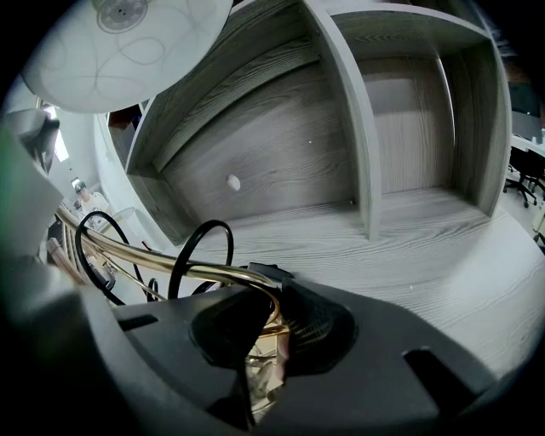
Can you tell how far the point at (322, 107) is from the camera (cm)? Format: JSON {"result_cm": 17.3}
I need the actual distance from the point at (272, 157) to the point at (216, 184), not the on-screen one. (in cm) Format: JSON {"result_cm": 19.3}
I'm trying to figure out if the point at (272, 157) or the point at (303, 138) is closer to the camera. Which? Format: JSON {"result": "point at (303, 138)"}
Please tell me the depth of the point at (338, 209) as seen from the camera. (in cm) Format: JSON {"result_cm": 23.5}
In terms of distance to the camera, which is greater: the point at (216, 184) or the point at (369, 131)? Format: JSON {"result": "point at (216, 184)"}
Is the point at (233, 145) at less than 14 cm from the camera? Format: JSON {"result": false}
